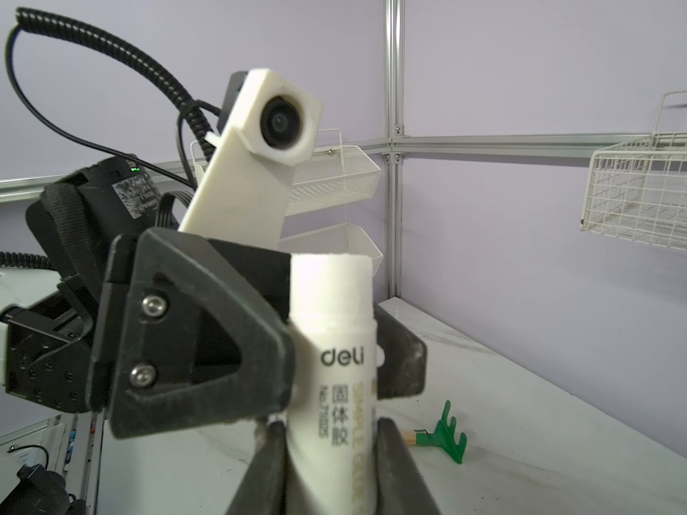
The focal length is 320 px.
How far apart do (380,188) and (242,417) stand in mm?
829

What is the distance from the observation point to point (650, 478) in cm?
43.8

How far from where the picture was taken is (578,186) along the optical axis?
1.704ft

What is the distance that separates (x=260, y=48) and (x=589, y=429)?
83.8 cm

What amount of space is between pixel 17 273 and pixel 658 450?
77.0cm

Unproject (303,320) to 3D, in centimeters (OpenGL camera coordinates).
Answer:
(-1.0, -1.5, -7.8)

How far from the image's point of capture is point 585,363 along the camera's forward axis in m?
0.567

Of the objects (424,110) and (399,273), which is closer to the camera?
(424,110)

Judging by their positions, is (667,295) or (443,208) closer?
(667,295)

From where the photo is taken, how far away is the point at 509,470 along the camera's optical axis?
1.492 feet

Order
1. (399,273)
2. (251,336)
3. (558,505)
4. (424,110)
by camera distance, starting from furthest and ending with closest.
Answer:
(399,273) → (424,110) → (558,505) → (251,336)

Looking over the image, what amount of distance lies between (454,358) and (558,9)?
57.6cm

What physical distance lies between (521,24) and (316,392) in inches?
26.14

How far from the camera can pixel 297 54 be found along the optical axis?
0.659 m

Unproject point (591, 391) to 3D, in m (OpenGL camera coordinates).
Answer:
(0.423, -0.214, -0.568)

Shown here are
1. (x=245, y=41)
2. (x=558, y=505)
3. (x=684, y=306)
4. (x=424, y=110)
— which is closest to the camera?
(x=558, y=505)

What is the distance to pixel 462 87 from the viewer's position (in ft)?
2.129

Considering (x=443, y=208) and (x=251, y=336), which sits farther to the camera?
(x=443, y=208)

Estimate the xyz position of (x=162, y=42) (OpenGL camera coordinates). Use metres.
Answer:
(-0.314, 0.347, -0.534)

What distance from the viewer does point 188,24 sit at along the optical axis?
547mm

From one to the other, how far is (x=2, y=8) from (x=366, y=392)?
0.704 m

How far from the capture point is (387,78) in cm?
78.1

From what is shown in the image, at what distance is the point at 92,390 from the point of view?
0.371 feet
